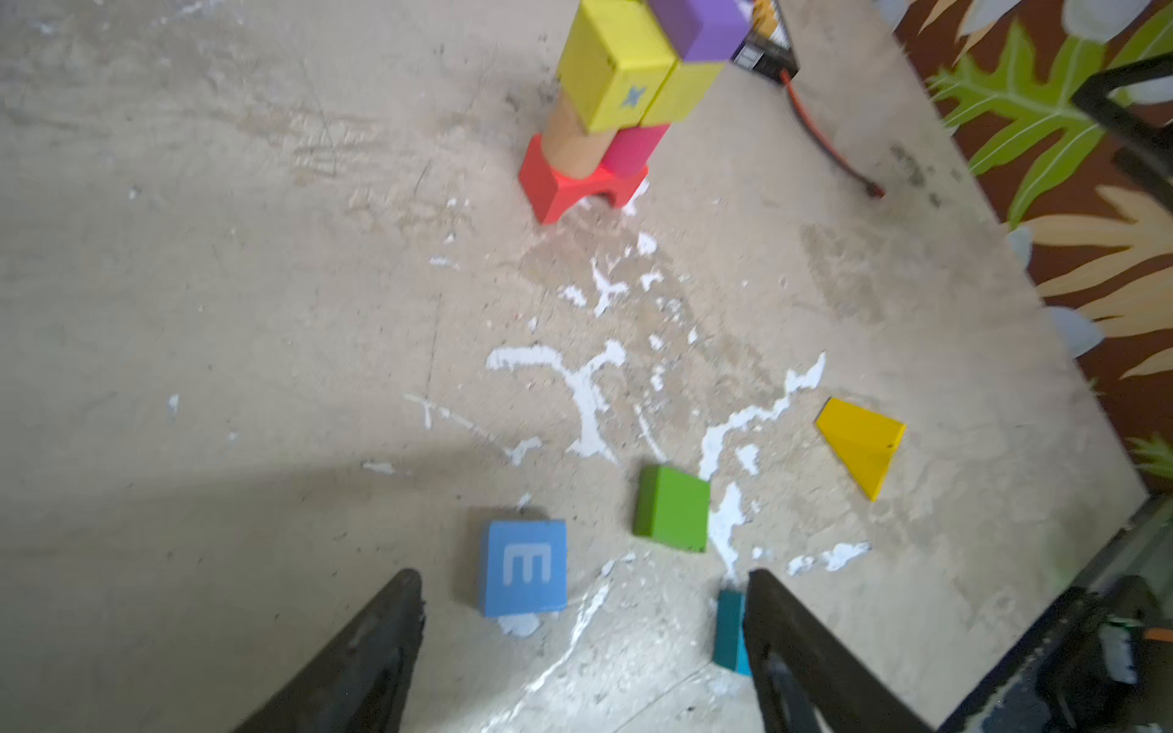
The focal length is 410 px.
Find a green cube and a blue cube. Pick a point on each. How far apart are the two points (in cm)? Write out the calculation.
Green cube: pixel (674, 495), depth ≈ 18.4 cm
Blue cube: pixel (523, 553), depth ≈ 15.2 cm
Difference across the image ≈ 6.4 cm
Depth difference = 18.4 − 15.2 = 3.2 cm
Total distance = √(difference across the image² + depth difference²) = √(6.4² + 3.2²) = 7.2 cm
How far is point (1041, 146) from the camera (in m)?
0.511
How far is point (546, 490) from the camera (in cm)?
17.7
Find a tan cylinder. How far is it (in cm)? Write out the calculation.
Position in the image: (572, 148)
Edges: (547, 123), (603, 155)
Size in the image = √((603 − 547)² + (155 − 123)²) = 64 px
Physical size ≈ 2.8 cm
Distance = focal length × physical size / size in the image = 410 × 2.8 / 64 = 17.9 cm
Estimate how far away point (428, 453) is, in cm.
16.3
